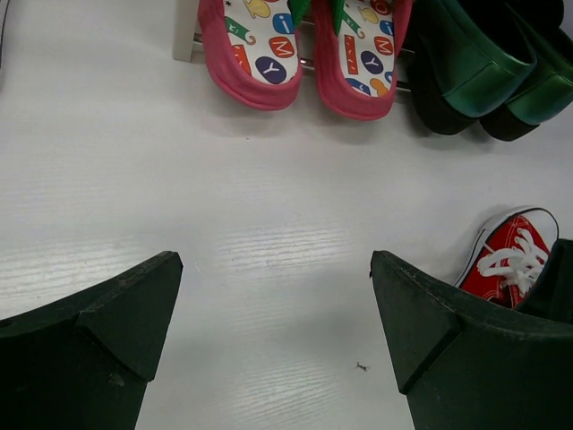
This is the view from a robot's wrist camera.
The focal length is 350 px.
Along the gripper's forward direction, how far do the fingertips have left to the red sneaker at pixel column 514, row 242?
13.5 cm
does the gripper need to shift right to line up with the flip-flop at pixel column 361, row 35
yes
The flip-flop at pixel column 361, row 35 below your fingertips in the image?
no
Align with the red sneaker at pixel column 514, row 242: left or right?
right
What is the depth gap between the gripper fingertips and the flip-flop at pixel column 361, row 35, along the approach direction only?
27.2 cm
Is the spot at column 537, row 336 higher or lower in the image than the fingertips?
lower
